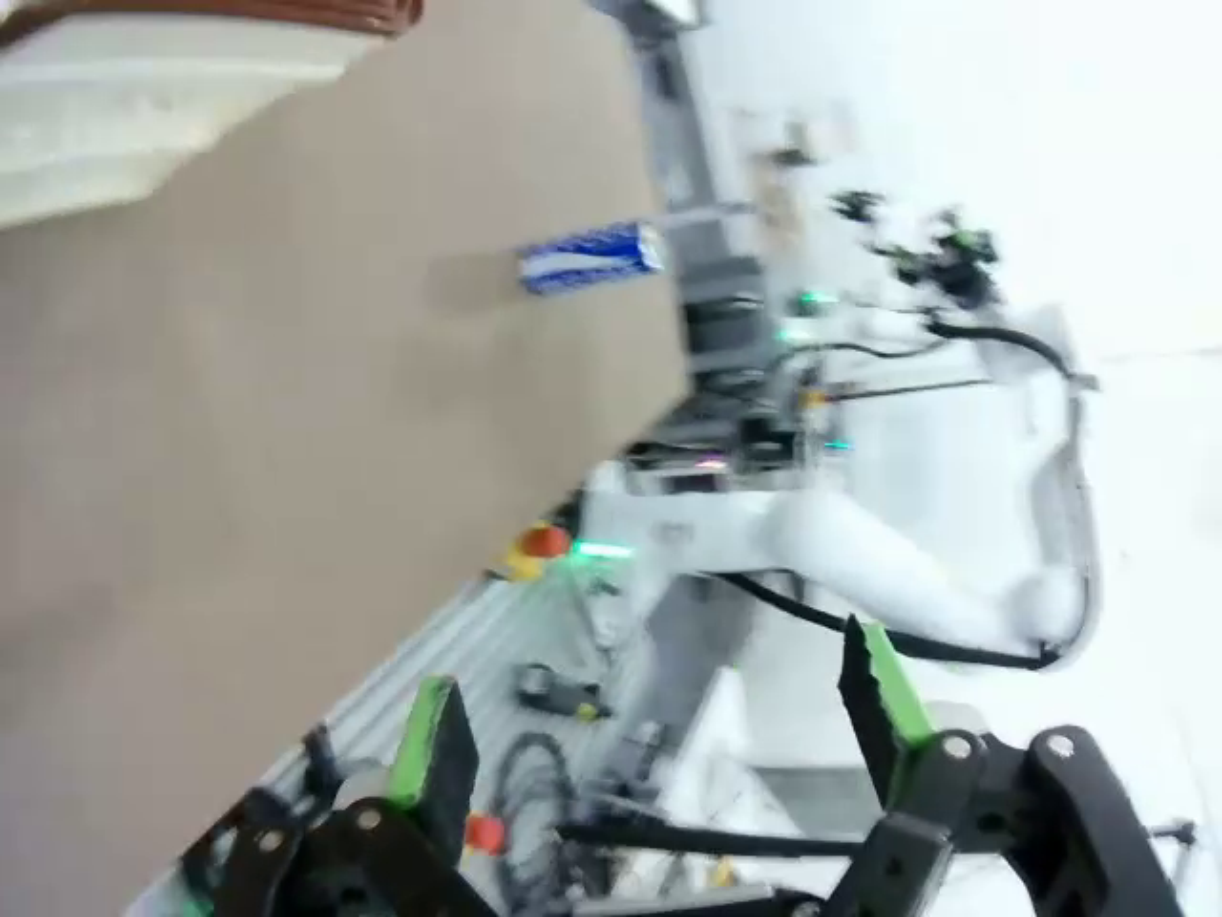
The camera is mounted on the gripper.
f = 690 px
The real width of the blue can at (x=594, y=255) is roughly 5.2 centimeters.
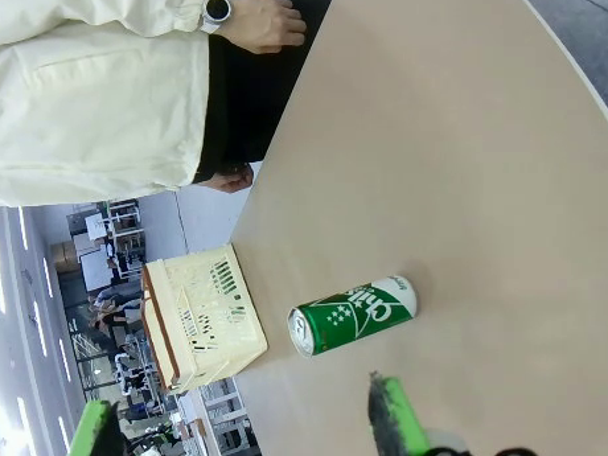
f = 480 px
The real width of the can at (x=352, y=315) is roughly 5.0 centimeters.
